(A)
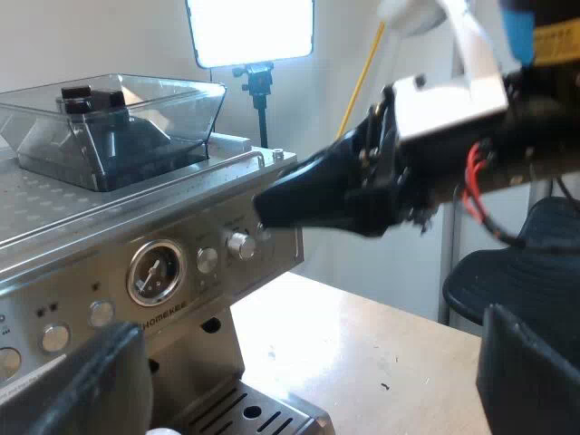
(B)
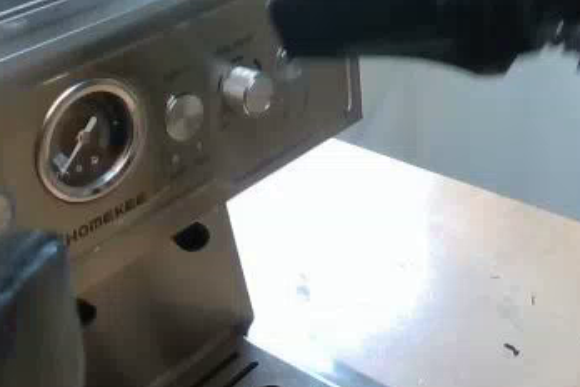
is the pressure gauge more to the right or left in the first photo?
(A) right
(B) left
(B) left
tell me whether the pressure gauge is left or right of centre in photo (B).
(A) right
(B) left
(B) left
